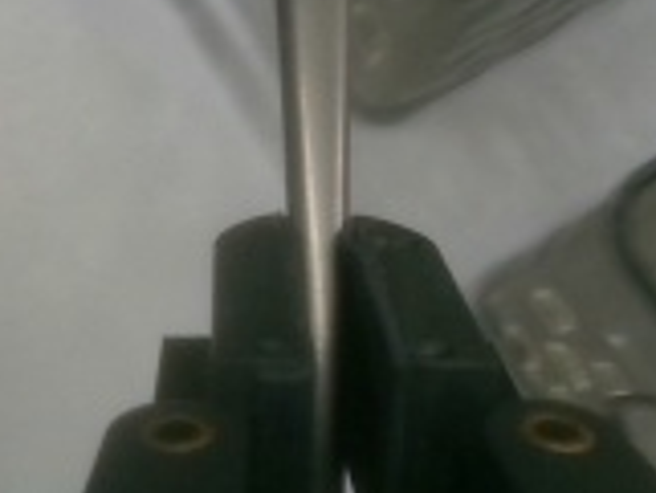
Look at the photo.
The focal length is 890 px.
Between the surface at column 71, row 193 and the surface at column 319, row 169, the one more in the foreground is the surface at column 319, row 169.
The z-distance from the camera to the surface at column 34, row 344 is 20.1 centimetres.
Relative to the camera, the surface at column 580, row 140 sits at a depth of 23.1 centimetres.
